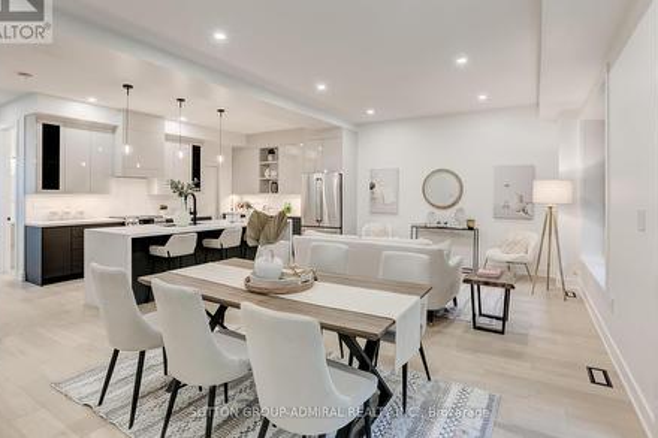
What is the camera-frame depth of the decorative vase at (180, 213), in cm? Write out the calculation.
Edges: (181, 197), (181, 226)
Physical size across the view ≈ 40.4 cm
Size in the image = 226 - 197 = 29 px
Focal length ≈ 360 px
Depth = focal length * physical size / size in the image = 360 * 40.4 / 29 = 501.5 cm
